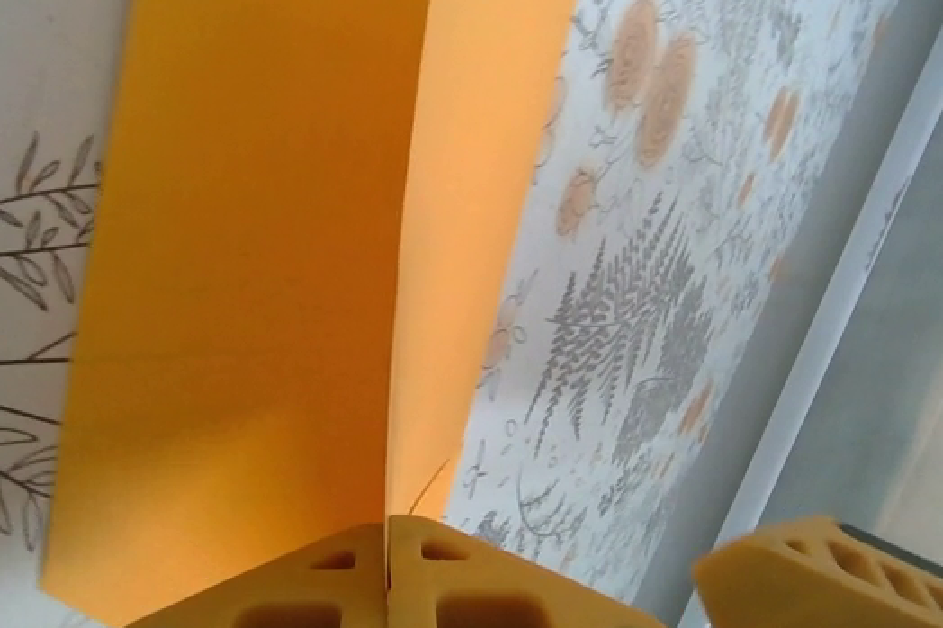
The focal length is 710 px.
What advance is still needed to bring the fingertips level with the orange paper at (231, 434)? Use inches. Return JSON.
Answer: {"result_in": 0.5}
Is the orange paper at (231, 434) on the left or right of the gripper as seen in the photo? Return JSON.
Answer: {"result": "left"}
